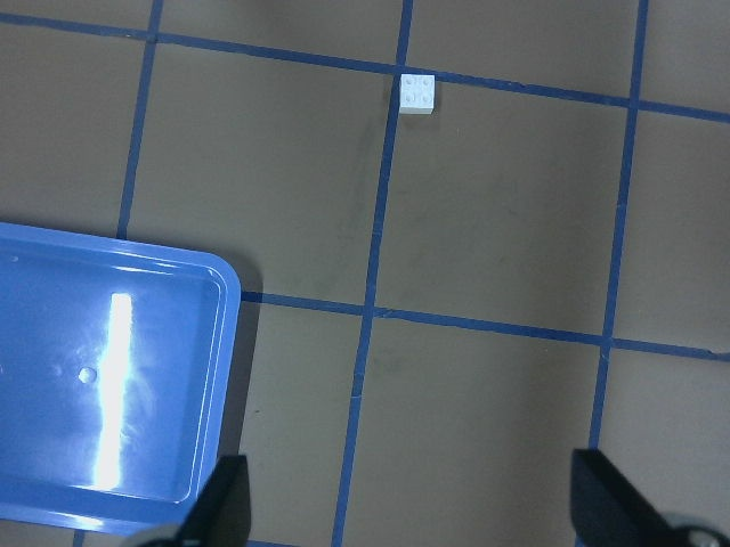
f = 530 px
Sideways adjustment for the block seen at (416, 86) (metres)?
0.034 to the right
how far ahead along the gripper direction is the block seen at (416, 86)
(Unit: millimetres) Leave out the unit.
368
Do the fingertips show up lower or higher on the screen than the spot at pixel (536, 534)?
higher
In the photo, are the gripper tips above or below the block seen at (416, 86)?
below
